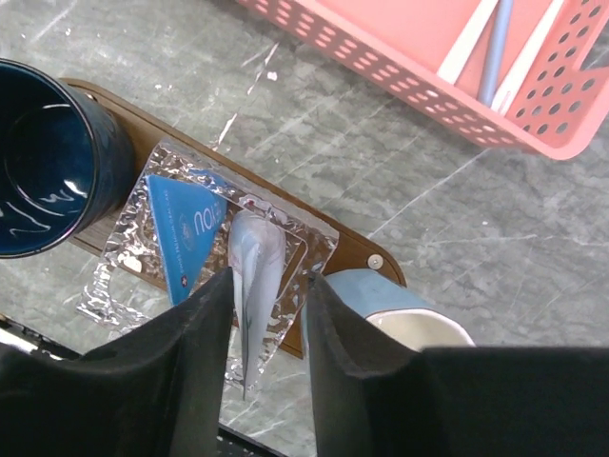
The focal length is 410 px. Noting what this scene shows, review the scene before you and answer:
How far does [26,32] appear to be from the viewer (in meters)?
0.268

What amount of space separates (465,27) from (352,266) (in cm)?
19.0

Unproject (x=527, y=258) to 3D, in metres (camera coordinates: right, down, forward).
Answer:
(0.184, 0.025, 0.348)

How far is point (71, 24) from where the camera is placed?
272 millimetres

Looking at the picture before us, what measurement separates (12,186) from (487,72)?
33.0cm

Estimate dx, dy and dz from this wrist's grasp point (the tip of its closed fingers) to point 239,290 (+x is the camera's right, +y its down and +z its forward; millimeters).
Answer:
(-12, 6, 8)

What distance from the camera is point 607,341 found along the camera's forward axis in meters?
0.372

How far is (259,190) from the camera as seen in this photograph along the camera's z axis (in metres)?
0.218

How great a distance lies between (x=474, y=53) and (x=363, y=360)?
303 millimetres

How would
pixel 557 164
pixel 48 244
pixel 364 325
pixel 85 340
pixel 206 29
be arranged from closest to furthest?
pixel 364 325 < pixel 48 244 < pixel 206 29 < pixel 85 340 < pixel 557 164

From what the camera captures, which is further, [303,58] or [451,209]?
[451,209]

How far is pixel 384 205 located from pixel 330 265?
0.223 feet

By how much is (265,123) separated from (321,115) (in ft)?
0.135

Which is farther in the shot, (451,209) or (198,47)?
(451,209)

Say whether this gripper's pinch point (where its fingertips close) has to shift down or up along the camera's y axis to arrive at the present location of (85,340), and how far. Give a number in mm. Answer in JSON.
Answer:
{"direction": "down", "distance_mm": 68}

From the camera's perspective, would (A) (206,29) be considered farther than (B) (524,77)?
No

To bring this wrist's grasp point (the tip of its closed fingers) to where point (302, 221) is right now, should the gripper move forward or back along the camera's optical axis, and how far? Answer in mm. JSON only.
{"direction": "forward", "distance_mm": 59}

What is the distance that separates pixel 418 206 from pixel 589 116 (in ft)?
0.400

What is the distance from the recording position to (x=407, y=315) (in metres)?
0.190

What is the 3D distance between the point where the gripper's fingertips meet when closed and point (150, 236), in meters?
0.080

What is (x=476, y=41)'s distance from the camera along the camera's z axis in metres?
0.299

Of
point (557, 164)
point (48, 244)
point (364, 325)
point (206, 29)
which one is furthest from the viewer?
point (557, 164)

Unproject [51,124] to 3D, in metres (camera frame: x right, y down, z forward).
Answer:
(-0.158, -0.065, 0.248)

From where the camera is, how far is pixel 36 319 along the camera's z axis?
11.81 inches

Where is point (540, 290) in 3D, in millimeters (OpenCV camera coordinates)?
(198, 52, 355)

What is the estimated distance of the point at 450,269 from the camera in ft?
1.115

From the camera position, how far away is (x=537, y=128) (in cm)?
27.8
